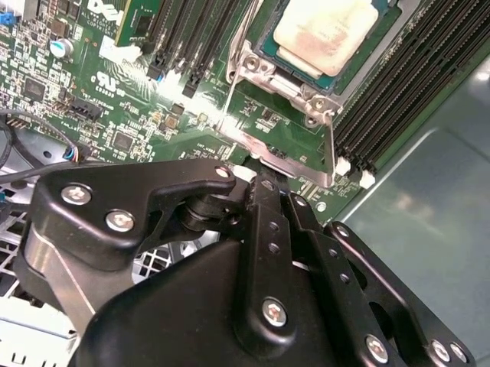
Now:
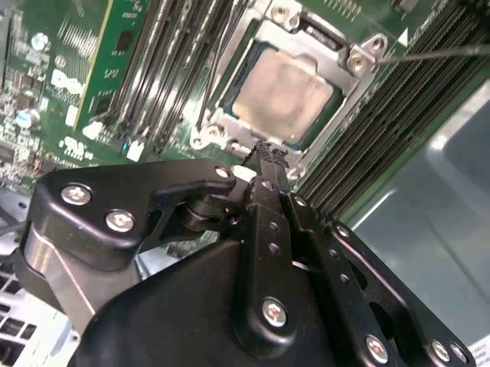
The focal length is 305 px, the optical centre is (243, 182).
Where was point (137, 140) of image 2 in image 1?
[174, 69]
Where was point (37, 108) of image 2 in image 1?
[70, 38]
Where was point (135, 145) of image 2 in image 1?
[172, 74]
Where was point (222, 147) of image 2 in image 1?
[256, 83]
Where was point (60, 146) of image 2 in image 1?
[92, 81]
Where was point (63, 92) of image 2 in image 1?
[98, 18]
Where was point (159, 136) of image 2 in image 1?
[195, 68]
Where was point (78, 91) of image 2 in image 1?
[114, 18]
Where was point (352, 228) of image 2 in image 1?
[387, 174]
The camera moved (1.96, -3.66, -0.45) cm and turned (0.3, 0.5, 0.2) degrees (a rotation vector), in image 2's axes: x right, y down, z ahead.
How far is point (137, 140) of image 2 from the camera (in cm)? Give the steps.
In image 1: (174, 69)
Lens distortion: small
With the camera's turn undone = (174, 69) rotated by (-0.3, -0.5, -0.2) degrees = (171, 71)
Shift in y = 71 − 140 = -69 px
Pixels from centre = 71 − 182 = -111 px
Depth = (focal length × move down − pixels from centre × move ahead) ÷ shift = (305 × (-3.66) − (-111) × (-0.45)) ÷ (-69) = (-1116.3 − 49.95) ÷ (-69) = -1166.25 ÷ (-69) = 16.9 cm
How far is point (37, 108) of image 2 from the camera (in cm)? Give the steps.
In image 1: (70, 38)
Lens distortion: small
With the camera's turn undone = (70, 38) rotated by (-0.3, -0.5, -0.2) degrees = (66, 40)
Shift in y = 40 − 108 = -68 px
Pixels from centre = 40 − 182 = -142 px
Depth = (focal length × move down − pixels from centre × move ahead) ÷ shift = (305 × (-3.66) − (-142) × (-0.45)) ÷ (-68) = (-1116.3 − 63.9) ÷ (-68) = -1180.2 ÷ (-68) = 17.4 cm
